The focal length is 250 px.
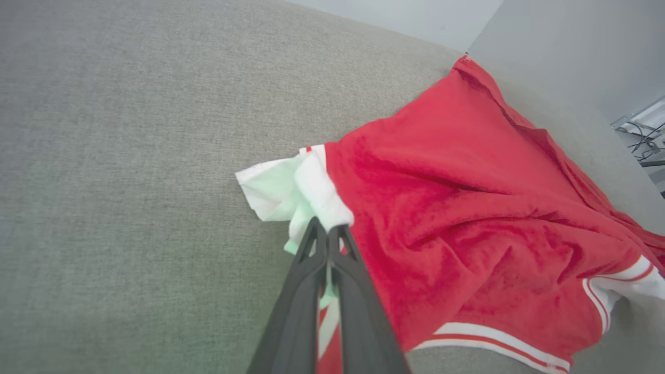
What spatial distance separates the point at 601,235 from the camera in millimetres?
199

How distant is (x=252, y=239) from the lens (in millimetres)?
160

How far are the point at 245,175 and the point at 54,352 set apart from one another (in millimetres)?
127

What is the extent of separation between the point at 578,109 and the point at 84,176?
685 millimetres

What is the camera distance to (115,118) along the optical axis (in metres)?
0.166

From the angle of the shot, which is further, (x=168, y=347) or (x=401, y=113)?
(x=401, y=113)

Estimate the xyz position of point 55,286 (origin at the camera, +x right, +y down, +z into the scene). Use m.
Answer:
(-0.141, 0.045, 0.122)

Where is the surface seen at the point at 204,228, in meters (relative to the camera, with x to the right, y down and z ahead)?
(-0.077, 0.018, 0.154)

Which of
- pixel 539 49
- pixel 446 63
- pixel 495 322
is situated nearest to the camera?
pixel 495 322

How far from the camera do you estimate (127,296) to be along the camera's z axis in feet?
0.428

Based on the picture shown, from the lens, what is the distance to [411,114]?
0.239 meters

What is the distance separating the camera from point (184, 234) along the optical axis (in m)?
0.150

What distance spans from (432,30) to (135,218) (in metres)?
0.686

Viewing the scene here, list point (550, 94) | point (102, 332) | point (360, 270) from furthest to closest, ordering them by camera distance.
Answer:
1. point (550, 94)
2. point (102, 332)
3. point (360, 270)

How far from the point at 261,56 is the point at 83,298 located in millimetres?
222

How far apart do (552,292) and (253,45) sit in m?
0.343

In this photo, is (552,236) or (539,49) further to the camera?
(539,49)

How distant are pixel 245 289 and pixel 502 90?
417 millimetres

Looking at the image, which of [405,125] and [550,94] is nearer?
[405,125]

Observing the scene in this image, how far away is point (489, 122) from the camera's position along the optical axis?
27.9 centimetres

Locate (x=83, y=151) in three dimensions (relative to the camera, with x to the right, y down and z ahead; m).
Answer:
(-0.154, -0.029, 0.151)

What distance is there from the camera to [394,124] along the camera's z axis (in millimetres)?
220

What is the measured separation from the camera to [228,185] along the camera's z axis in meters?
0.169
